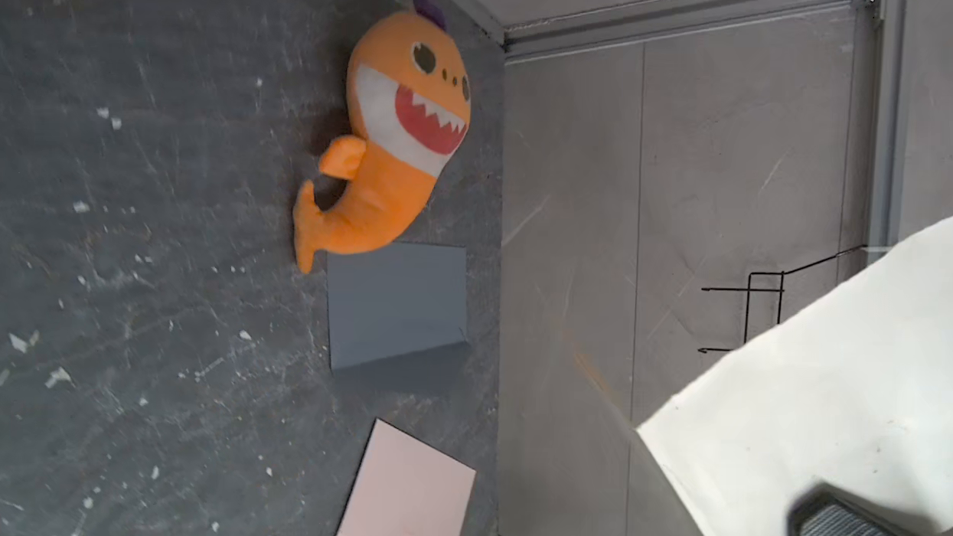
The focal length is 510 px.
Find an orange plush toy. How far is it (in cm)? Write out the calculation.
Position in the image: (404, 77)
Endpoints: (348, 252), (439, 12)
Span in pixels = sqrt((439 - 348)**2 + (252 - 12)**2) = 257 px
Real span ~ 21.4 cm
Depth = focal length * real span / span in pixels = 510 * 21.4 / 257 = 42.5 cm
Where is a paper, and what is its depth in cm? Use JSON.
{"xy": [853, 400], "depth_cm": 14.7}
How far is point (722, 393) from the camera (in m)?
0.135
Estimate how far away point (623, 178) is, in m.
0.739
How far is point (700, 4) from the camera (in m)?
0.652
